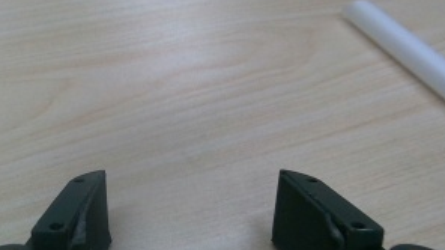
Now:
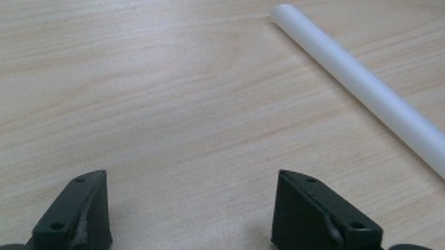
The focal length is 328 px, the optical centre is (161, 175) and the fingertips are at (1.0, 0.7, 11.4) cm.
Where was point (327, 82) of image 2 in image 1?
[406, 78]
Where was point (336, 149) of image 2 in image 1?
[403, 151]
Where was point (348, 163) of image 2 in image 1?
[415, 165]
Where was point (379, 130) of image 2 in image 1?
out of view
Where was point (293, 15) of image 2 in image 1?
[368, 11]
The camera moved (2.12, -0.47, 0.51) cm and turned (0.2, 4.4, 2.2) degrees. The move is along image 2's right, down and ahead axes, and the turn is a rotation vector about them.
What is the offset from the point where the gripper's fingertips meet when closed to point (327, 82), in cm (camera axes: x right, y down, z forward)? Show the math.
In image 1: (406, 78)
Lens distortion: small
Corrected for the turn = (406, 78) rotated by (-0.2, -4.4, -2.2) degrees = (365, 76)
Parallax in x = 365 - 327 = 38 px
Pixels from centre = 365 - 161 = 204 px
Depth = (focal length · move right - pixels from centre · move ahead) / parallax = (328 · 2.12 - 204 · 0.51) / 38 = (695.36 - 104.04) / 38 = 591.32 / 38 = 15.6 cm
Right of the camera = (x - centre x) · depth / focal length = (327 - 161) · 15.6 / 328 = 7.9 cm
Down from the camera = (y - centre y) · depth / focal length = (82 - 175) · 15.6 / 328 = -4.4 cm
Offset = (right, down, depth) - fingertips = (7.9, -4.4, 15.6) - (1.0, 0.7, 11.4) = (6.9, -5.1, 4.2) cm
Between the fingers? no
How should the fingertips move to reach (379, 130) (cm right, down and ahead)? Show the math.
In image 1: out of view, so can't triangulate
Depth by eye ≈ 14.3 cm
Right of the camera = (x - centre x) · depth / focal length = (379 - 161) · 14.3 / 328 = 9.5 cm
Down from the camera = (y - centre y) · depth / focal length = (130 - 175) · 14.3 / 328 = -2.0 cm
Offset = (right, down, depth) - fingertips = (9.5, -2.0, 14.3) - (1.0, 0.7, 11.4) = (8.5, -2.7, 2.9) cm
Between the fingers? no
